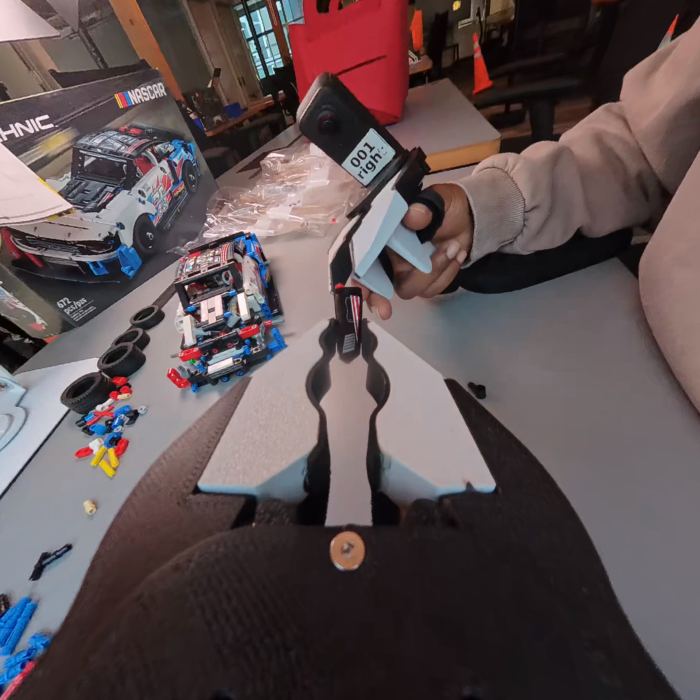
Let me know the depth of the spot at (687, 366). I need it in metres.
=> 0.191 metres.
From where this photo was taken, how far away is the spot at (670, 67)? I need it in metres.
=> 0.230 metres.
Estimate the depth separation of the spot at (110, 238) relative to the spot at (684, 206). I need it in metres.
=> 0.278 metres.
